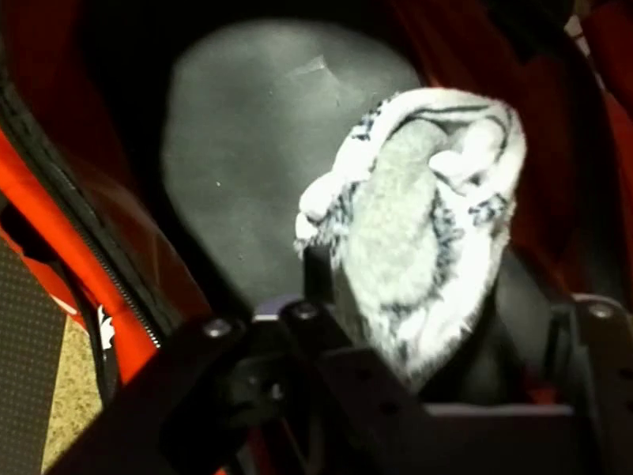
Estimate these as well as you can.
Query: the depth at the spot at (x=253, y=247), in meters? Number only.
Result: 0.426
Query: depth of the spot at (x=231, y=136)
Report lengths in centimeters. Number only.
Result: 42.3
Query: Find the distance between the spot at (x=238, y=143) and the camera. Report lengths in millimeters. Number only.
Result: 422
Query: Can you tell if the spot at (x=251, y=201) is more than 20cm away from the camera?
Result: yes
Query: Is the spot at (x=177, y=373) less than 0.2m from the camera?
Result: yes
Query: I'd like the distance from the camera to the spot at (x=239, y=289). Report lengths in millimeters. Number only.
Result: 430
